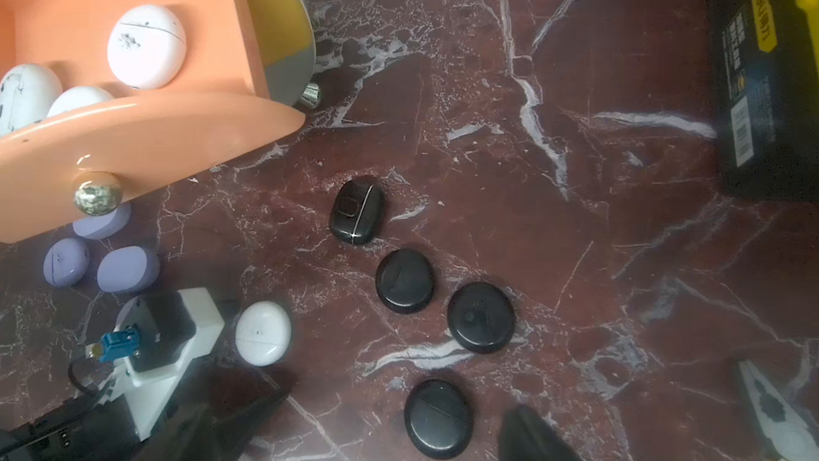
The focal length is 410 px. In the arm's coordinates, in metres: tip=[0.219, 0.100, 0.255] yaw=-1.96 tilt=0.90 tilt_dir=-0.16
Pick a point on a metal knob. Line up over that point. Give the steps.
Metal knob: pixel (97, 195)
Spot straight below the gripper: (437, 394)
Error right in the picture ≈ -0.150 m
Error up in the picture ≈ 0.088 m
Picture right, in the arm's axes = (cos(yaw), sin(yaw)) = (cos(-1.96), sin(-1.96)) = (-0.379, -0.925)
Picture up, in the arm's axes = (-sin(yaw), cos(yaw)) = (0.925, -0.379)
Move = error right × picture right + error up × picture up = -0.150 × (-0.379, -0.925) + 0.088 × (0.925, -0.379) = (0.138, 0.105) m
Goal = tip + move = (0.219, 0.100) + (0.138, 0.105) = (0.357, 0.205) m
Distance to move = √(0.138² + 0.105²) = 0.173 m
Lined up before the move (within 0.02 m)? 0.173 ≥ 0.02, so no
